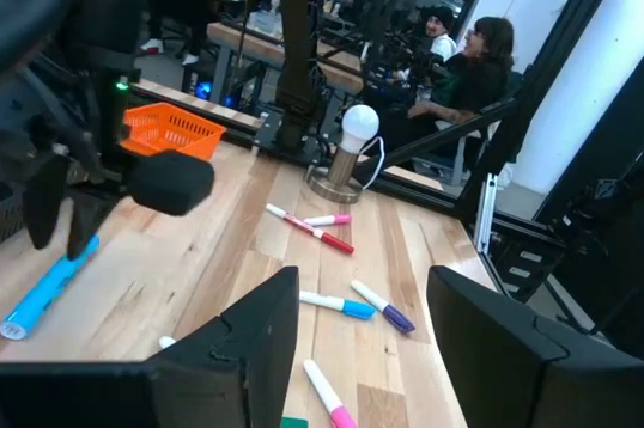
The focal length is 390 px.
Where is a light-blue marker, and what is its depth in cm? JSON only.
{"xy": [22, 321], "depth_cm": 27.4}
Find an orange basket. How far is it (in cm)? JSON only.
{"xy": [168, 129], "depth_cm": 60.7}
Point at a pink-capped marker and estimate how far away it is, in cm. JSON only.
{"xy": [330, 396], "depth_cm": 31.3}
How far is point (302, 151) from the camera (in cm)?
70.6
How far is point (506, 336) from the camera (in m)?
0.07
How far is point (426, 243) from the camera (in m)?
0.62
